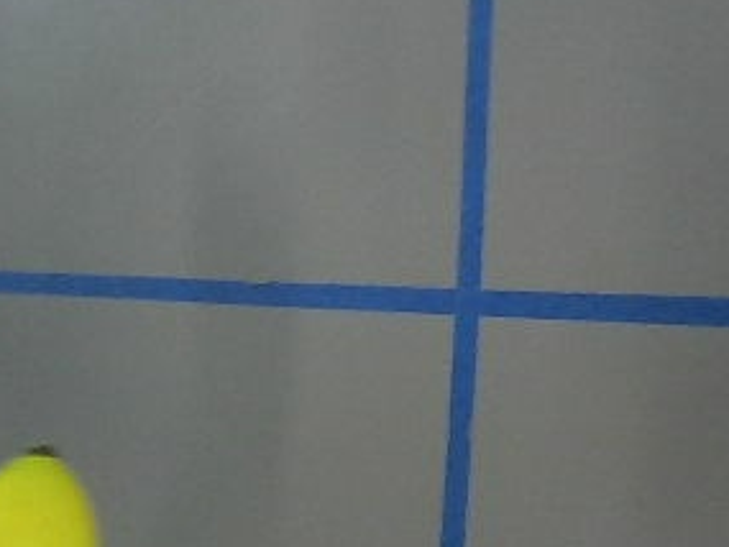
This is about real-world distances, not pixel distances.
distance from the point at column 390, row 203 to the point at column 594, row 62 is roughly 9.5 centimetres
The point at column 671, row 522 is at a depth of 40.2 centimetres.
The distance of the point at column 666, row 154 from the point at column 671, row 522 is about 12.7 centimetres.
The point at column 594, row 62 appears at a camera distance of 42.4 centimetres.
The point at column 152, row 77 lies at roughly 51.8 centimetres from the camera.
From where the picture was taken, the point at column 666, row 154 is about 41.0 centimetres away.
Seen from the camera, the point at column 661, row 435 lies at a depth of 40.5 centimetres.
